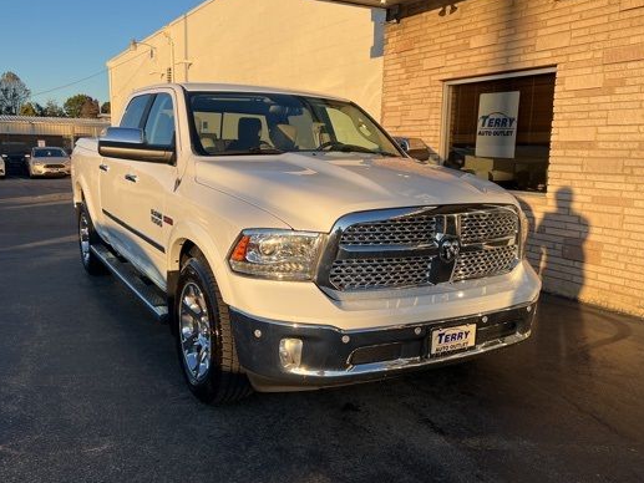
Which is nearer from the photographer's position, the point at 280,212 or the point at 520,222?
the point at 280,212

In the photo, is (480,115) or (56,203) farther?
(56,203)

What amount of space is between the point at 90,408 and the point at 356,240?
1993 mm

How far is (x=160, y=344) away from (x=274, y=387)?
199cm

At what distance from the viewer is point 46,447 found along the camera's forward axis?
3.26 m

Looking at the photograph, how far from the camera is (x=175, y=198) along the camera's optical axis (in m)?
4.05

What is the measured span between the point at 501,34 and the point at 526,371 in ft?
14.5

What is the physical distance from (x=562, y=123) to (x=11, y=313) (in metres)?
5.87

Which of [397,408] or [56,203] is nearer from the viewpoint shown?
[397,408]

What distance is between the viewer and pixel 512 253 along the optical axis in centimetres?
376

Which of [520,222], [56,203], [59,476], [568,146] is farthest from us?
[56,203]

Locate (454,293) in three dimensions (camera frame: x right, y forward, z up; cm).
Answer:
(73, 333, -29)

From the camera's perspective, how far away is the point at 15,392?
3963 mm

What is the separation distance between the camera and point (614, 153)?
19.4 feet

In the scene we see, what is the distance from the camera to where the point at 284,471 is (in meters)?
3.03

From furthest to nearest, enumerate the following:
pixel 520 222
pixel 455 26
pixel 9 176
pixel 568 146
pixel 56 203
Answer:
pixel 9 176 → pixel 56 203 → pixel 455 26 → pixel 568 146 → pixel 520 222

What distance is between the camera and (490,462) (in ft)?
10.3

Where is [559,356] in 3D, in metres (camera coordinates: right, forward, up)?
(1.86, 4.70, -0.90)

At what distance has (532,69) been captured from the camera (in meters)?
6.86

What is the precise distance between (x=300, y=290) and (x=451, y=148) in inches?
231

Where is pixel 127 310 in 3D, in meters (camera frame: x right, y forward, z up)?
(-1.86, 5.87, -0.66)

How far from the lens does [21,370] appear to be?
4.35 meters

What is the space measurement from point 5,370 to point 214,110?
7.82 feet
